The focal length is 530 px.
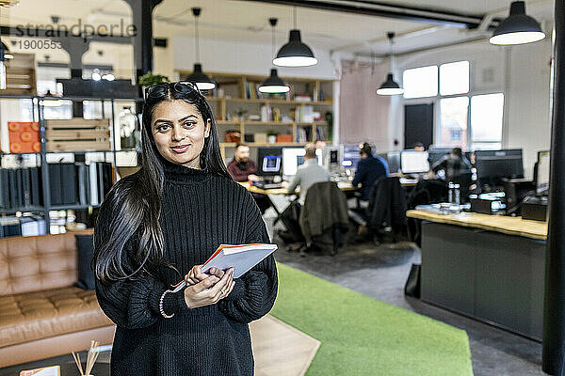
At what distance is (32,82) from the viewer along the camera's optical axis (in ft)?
13.4

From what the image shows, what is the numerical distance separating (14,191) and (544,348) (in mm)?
3864

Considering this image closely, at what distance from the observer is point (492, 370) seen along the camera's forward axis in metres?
3.30

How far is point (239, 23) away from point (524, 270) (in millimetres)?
5704

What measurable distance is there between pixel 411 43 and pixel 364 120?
2.04m

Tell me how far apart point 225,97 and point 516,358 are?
6898 millimetres

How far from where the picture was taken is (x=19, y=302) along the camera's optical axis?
3.45m

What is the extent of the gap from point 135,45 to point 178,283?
4.22 meters

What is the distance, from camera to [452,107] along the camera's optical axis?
32.4 ft

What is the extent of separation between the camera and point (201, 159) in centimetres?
155

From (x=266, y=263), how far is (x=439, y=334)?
274 cm

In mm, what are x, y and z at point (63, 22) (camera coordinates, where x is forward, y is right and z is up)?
(7961, -3268, 2481)

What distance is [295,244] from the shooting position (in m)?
7.02

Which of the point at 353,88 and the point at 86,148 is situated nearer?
the point at 86,148

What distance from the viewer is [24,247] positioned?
3719mm

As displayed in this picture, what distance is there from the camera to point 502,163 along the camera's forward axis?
5.84 meters

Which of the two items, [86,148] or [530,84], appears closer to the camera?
[86,148]

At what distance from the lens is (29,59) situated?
4.12 meters

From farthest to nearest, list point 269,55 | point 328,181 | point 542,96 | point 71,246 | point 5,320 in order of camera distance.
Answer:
point 269,55, point 542,96, point 328,181, point 71,246, point 5,320

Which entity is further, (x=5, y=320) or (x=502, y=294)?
(x=502, y=294)

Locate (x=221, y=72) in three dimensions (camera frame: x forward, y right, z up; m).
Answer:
(9.22, -1.05, 1.99)

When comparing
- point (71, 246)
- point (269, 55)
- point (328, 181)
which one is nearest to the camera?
point (71, 246)

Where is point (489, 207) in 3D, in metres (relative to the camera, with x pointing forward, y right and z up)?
(4.44, 1.72, -0.16)
